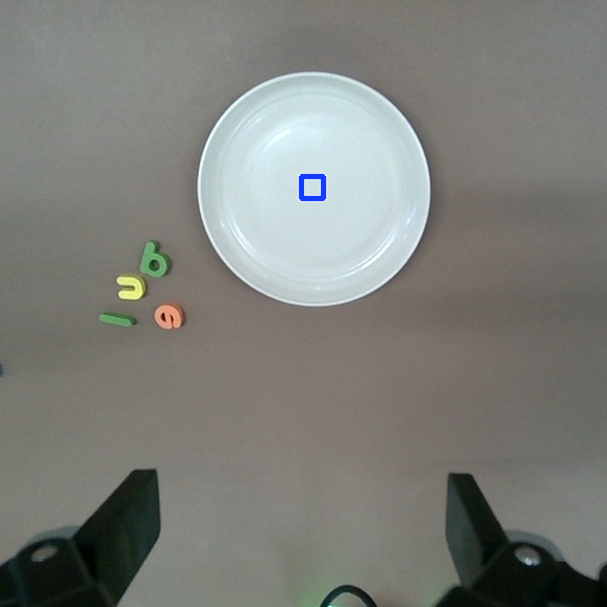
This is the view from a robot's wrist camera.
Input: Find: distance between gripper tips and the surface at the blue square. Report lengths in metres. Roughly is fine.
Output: 0.32 meters
